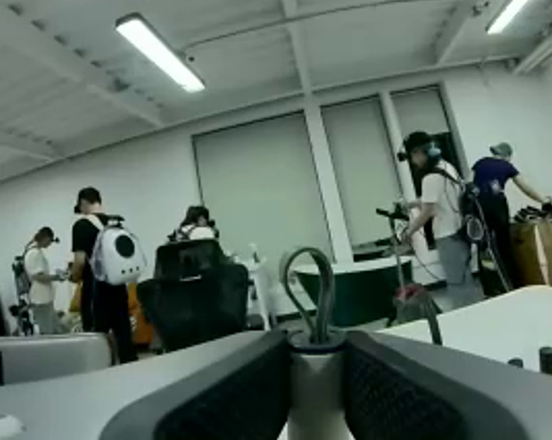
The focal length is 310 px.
Is the bathtub at (495, 329) more in the foreground than the point at (213, 141)?
yes

I want to know how far the point at (486, 52) is from the camera.
290 cm

From the point at (232, 304), how far is the bathtub at (495, 329)?
116 cm

distance camera the point at (232, 304)
145 cm

Looking at this photo, what's the depth of the point at (540, 27)?
246 cm

Is the point at (286, 135) less than 800 cm from the camera?
yes

